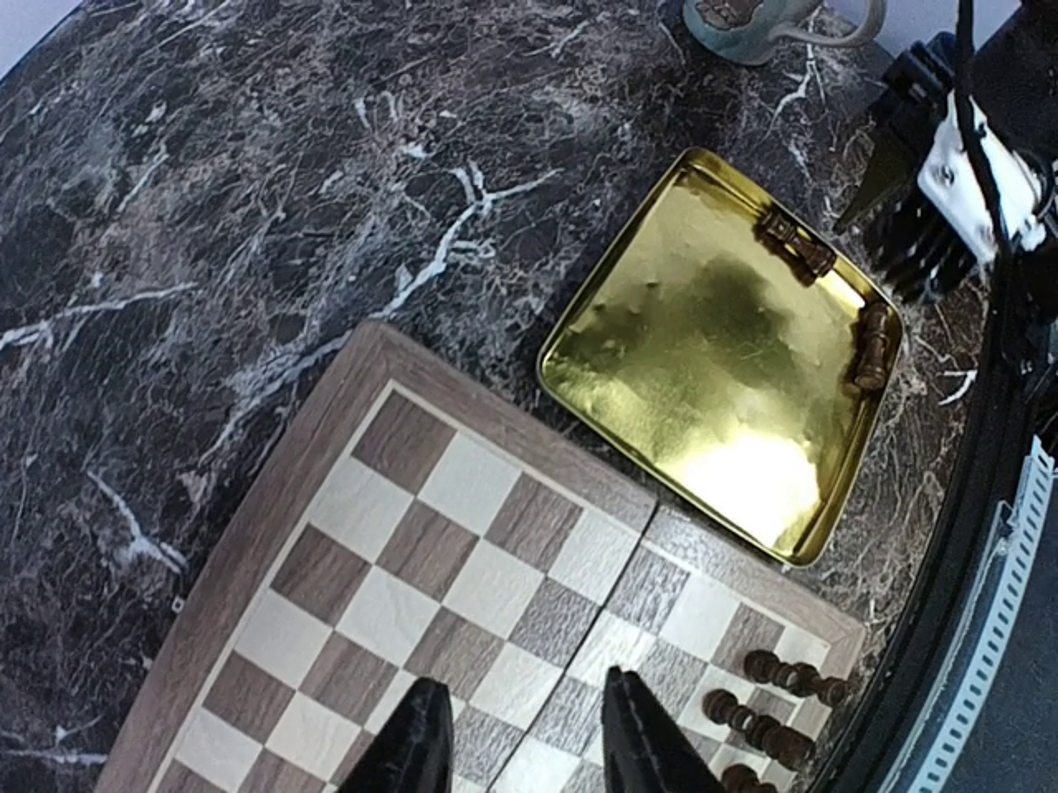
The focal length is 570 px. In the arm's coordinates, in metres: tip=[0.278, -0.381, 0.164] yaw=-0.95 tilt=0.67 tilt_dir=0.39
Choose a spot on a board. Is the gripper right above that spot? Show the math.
Board: pixel (420, 532)
Spot straight below the gripper: (472, 611)
Offset right in the image ≈ -0.019 m
Offset up in the image ≈ 0.031 m
Image right, in the arm's axes = (cos(yaw), sin(yaw)) = (cos(-0.95), sin(-0.95)) = (0.582, -0.813)
Image up, in the arm's axes = (-sin(yaw), cos(yaw)) = (0.813, 0.582)
Move = offset right × image right + offset up × image up = -0.019 × (0.582, -0.813) + 0.031 × (0.813, 0.582) = (0.014, 0.033) m
Target = tip + move = (0.278, -0.381) + (0.014, 0.033) = (0.292, -0.348) m
Length of the move = √(0.014² + 0.033²) = 0.036 m
Lined up (within 0.02 m)? 0.036 ≥ 0.02, so no
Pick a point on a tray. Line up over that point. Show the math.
Tray: pixel (700, 347)
Spot straight below the gripper: (472, 611)
Offset right in the image ≈ 0.117 m
Offset up in the image ≈ 0.118 m
Image right, in the arm's axes = (cos(yaw), sin(yaw)) = (cos(-0.95), sin(-0.95)) = (0.582, -0.813)
Image up, in the arm's axes = (-sin(yaw), cos(yaw)) = (0.813, 0.582)
Move = offset right × image right + offset up × image up = 0.117 × (0.582, -0.813) + 0.118 × (0.813, 0.582) = (0.164, -0.026) m
Target = tip + move = (0.278, -0.381) + (0.164, -0.026) = (0.442, -0.407) m
Length of the move = √(0.164² + (-0.026)²) = 0.166 m
Already lined up (within 0.02 m)? 0.166 ≥ 0.02, so no
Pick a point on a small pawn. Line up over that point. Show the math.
Small pawn: pixel (799, 678)
Spot straight below the gripper: (472, 611)
Offset right in the image ≈ 0.147 m
Offset up in the image ≈ -0.045 m
Image right, in the arm's axes = (cos(yaw), sin(yaw)) = (cos(-0.95), sin(-0.95)) = (0.582, -0.813)
Image up, in the arm's axes = (-sin(yaw), cos(yaw)) = (0.813, 0.582)
Move = offset right × image right + offset up × image up = 0.147 × (0.582, -0.813) + (-0.045) × (0.813, 0.582) = (0.049, -0.146) m
Target = tip + move = (0.278, -0.381) + (0.049, -0.146) = (0.327, -0.527) m
Length of the move = √(0.049² + (-0.146)²) = 0.154 m
Already lined up (within 0.02 m)? 0.154 ≥ 0.02, so no
